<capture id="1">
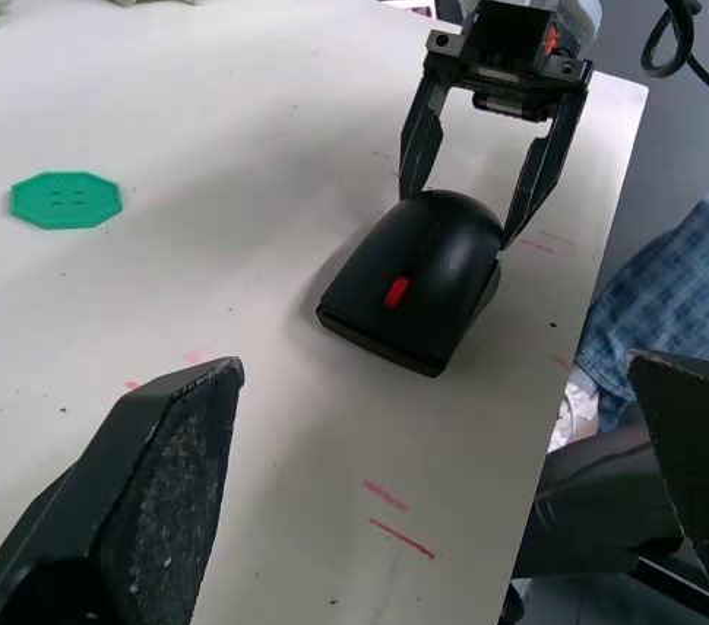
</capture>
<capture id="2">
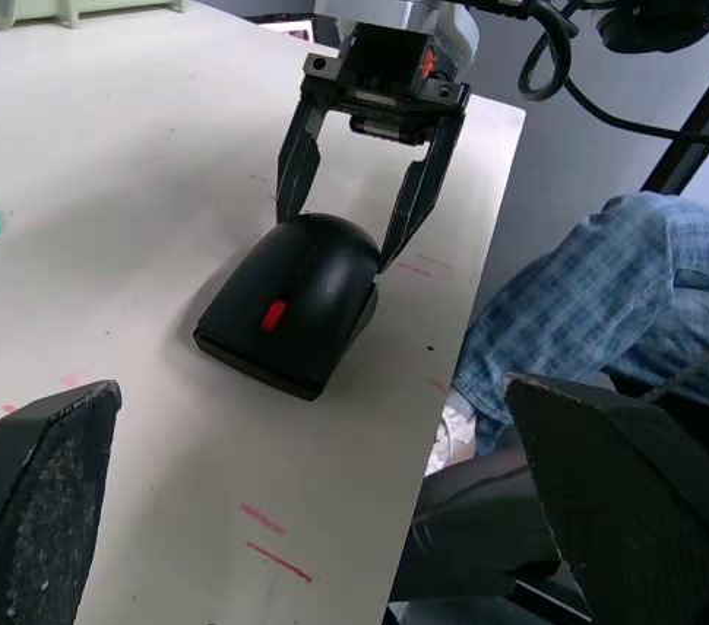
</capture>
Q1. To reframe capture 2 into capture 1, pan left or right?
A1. left

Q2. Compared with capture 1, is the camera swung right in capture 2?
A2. yes

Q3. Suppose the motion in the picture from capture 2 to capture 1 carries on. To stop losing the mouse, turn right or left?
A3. right

